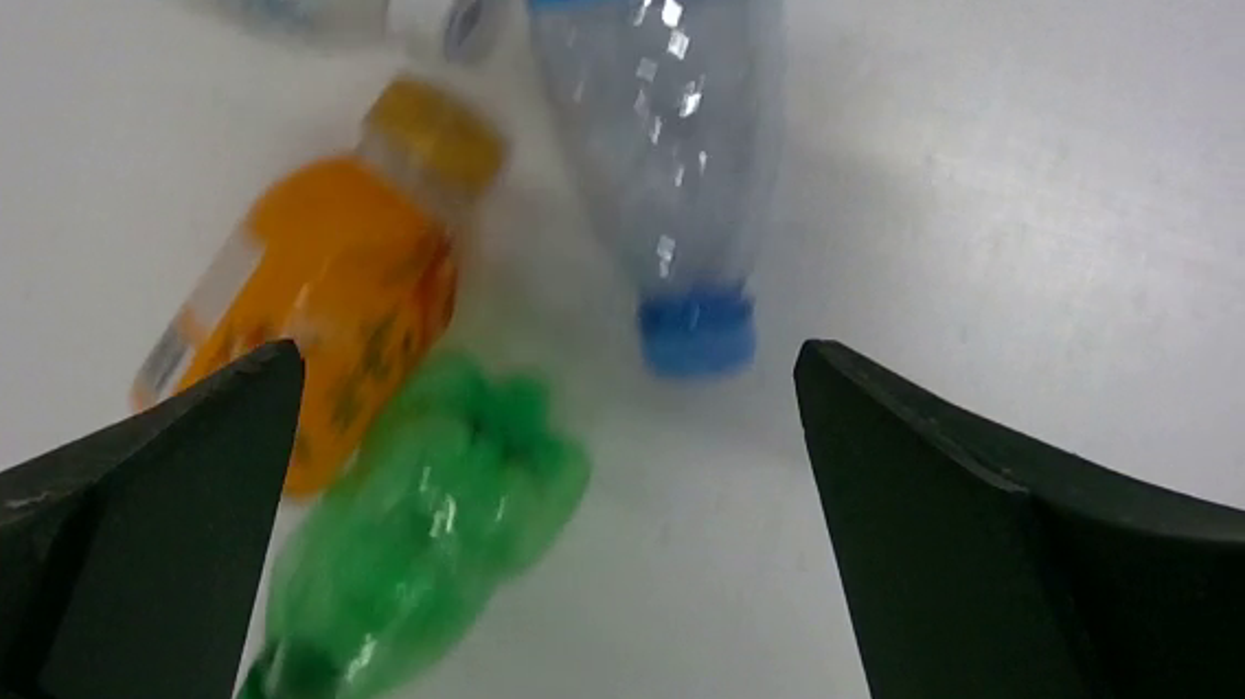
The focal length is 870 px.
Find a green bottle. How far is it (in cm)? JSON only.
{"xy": [461, 489], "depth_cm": 22.4}
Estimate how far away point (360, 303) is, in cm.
22.4
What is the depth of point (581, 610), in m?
0.274
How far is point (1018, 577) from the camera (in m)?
0.078
